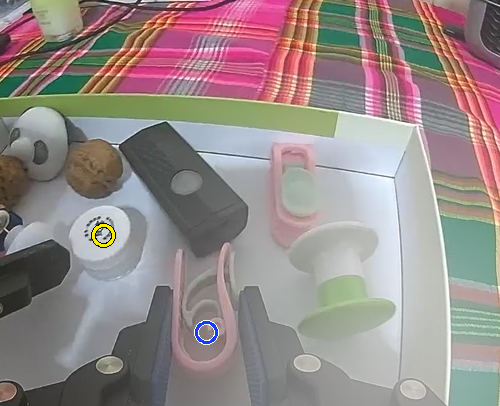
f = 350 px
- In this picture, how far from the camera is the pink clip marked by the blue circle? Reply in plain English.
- Its depth is about 111 millimetres.
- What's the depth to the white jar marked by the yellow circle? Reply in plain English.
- Its depth is about 127 millimetres.
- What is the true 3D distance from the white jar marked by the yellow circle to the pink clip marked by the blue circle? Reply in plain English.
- approx 54 millimetres
